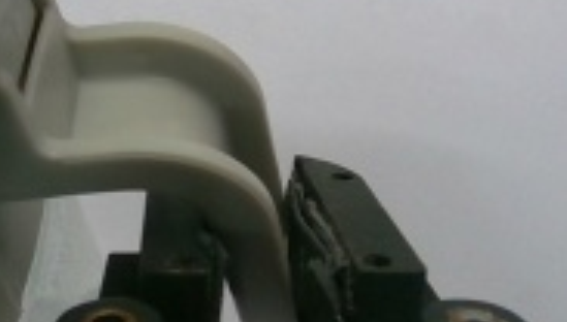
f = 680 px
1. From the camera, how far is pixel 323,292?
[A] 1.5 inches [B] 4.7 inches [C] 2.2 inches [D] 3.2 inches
[D]
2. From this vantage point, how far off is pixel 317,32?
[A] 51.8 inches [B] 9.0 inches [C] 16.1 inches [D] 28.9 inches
[B]
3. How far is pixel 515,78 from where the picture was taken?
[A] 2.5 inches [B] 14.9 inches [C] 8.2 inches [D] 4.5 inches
[C]
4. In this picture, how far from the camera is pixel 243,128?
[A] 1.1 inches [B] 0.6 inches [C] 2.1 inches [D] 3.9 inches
[D]
